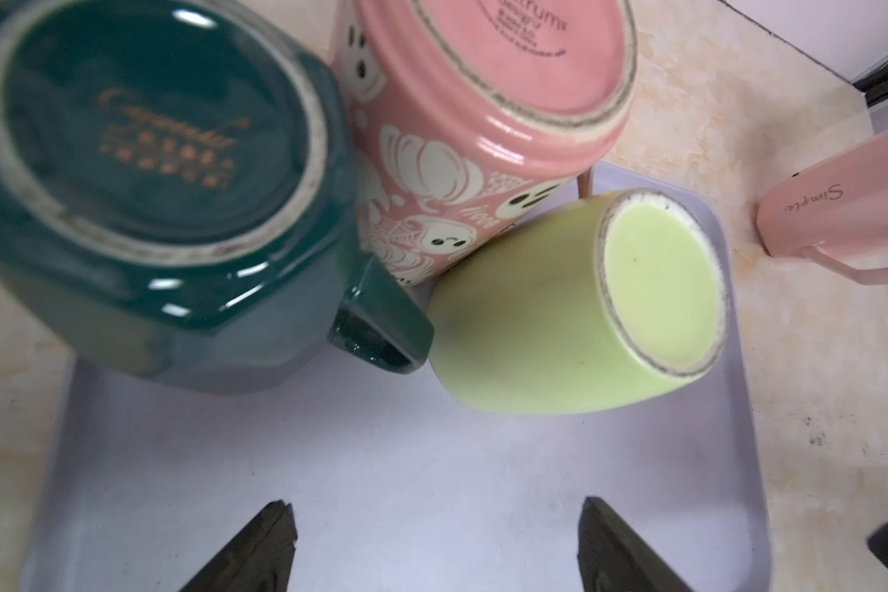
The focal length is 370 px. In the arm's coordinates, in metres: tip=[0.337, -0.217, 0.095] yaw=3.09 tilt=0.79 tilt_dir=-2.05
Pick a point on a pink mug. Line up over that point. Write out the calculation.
Pink mug: at (486, 89)
Going straight down, the gripper lands at: (363, 475)
Offset right in the picture ≈ -0.003 m
Offset up in the picture ≈ 0.091 m
Picture right, in the arm's axes = (cos(yaw), sin(yaw)) = (cos(3.09), sin(3.09)) = (-0.999, 0.052)
Picture up, in the arm's axes = (-sin(yaw), cos(yaw)) = (-0.052, -0.999)
Move = offset right * picture right + offset up * picture up = -0.003 * (-0.999, 0.052) + 0.091 * (-0.052, -0.999) = (-0.002, -0.091) m
Target = tip + move = (0.337, -0.217) + (-0.002, -0.091) = (0.335, -0.308) m
Distance to move = sqrt((-0.002)^2 + (-0.091)^2) = 0.091 m
Lined up already (within 0.02 m)? 0.091 >= 0.02, so no
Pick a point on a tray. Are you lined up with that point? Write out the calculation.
Tray: at (435, 494)
Going straight down, the gripper lands at: (363, 475)
Offset right in the picture ≈ 0.035 m
Offset up in the picture ≈ -0.010 m
Picture right, in the arm's axes = (cos(yaw), sin(yaw)) = (cos(3.09), sin(3.09)) = (-0.999, 0.052)
Picture up, in the arm's axes = (-sin(yaw), cos(yaw)) = (-0.052, -0.999)
Move = offset right * picture right + offset up * picture up = 0.035 * (-0.999, 0.052) + (-0.010) * (-0.052, -0.999) = (-0.034, 0.012) m
Target = tip + move = (0.337, -0.217) + (-0.034, 0.012) = (0.303, -0.205) m
Distance to move = sqrt((-0.034)^2 + 0.012^2) = 0.036 m
Lined up (within 0.02 m)? 0.036 >= 0.02, so no
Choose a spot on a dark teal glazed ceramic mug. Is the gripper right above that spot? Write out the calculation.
Dark teal glazed ceramic mug: at (153, 169)
Going straight down, the gripper lands at: (363, 475)
Offset right in the picture ≈ -0.061 m
Offset up in the picture ≈ 0.061 m
Picture right, in the arm's axes = (cos(yaw), sin(yaw)) = (cos(3.09), sin(3.09)) = (-0.999, 0.052)
Picture up, in the arm's axes = (-sin(yaw), cos(yaw)) = (-0.052, -0.999)
Move = offset right * picture right + offset up * picture up = -0.061 * (-0.999, 0.052) + 0.061 * (-0.052, -0.999) = (0.058, -0.064) m
Target = tip + move = (0.337, -0.217) + (0.058, -0.064) = (0.395, -0.281) m
Distance to move = sqrt(0.058^2 + (-0.064)^2) = 0.086 m
Lined up (within 0.02 m)? 0.086 >= 0.02, so no
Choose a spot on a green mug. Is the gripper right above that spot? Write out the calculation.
Green mug: at (577, 318)
Going straight down, the gripper lands at: (363, 475)
Offset right in the picture ≈ 0.041 m
Offset up in the picture ≈ 0.051 m
Picture right, in the arm's axes = (cos(yaw), sin(yaw)) = (cos(3.09), sin(3.09)) = (-0.999, 0.052)
Picture up, in the arm's axes = (-sin(yaw), cos(yaw)) = (-0.052, -0.999)
Move = offset right * picture right + offset up * picture up = 0.041 * (-0.999, 0.052) + 0.051 * (-0.052, -0.999) = (-0.044, -0.049) m
Target = tip + move = (0.337, -0.217) + (-0.044, -0.049) = (0.293, -0.266) m
Distance to move = sqrt((-0.044)^2 + (-0.049)^2) = 0.066 m
Lined up (within 0.02 m)? 0.066 >= 0.02, so no
